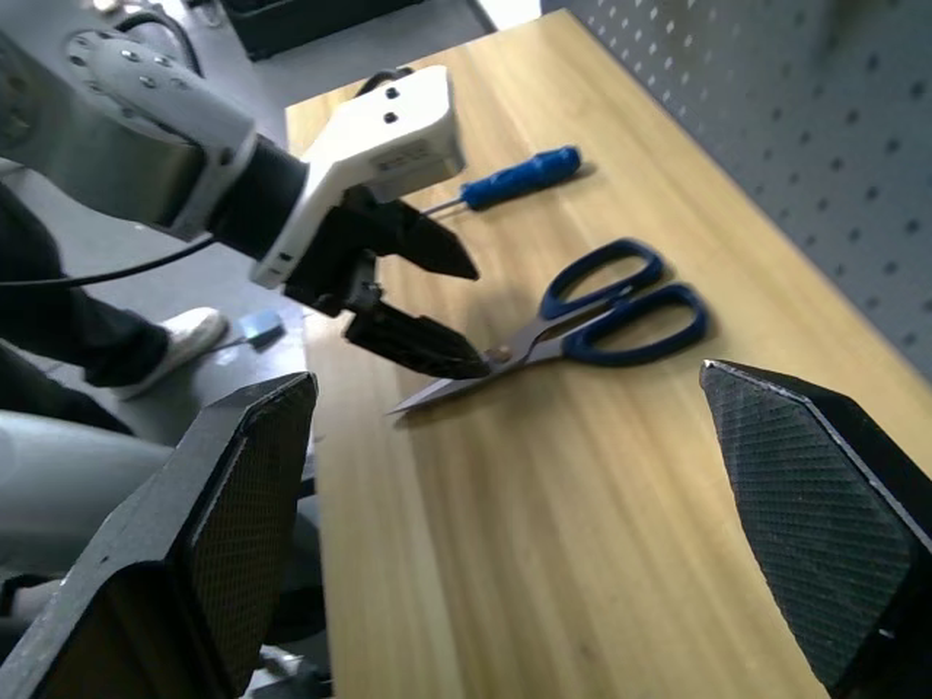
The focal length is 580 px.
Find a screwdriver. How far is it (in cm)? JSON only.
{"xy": [548, 168], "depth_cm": 40.2}
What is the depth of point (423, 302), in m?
0.368
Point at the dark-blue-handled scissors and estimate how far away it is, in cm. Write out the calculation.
Pixel: (580, 321)
Edges: (395, 411), (672, 284)
Span in the image = √((672 − 395)² + (411 − 284)²) = 305 px
Physical span ≈ 17.0 cm
Depth = focal length × physical span ÷ span in the image = 580 × 17.0 ÷ 305 = 32.3 cm
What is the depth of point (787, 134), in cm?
30.0
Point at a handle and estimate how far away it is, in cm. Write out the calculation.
Pixel: (622, 248)
Edges: (543, 296), (657, 253)
Span in the image = √((657 − 543)² + (296 − 253)²) = 122 px
Physical span ≈ 7.1 cm
Depth = focal length × physical span ÷ span in the image = 580 × 7.1 ÷ 122 = 33.8 cm
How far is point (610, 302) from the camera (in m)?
0.327
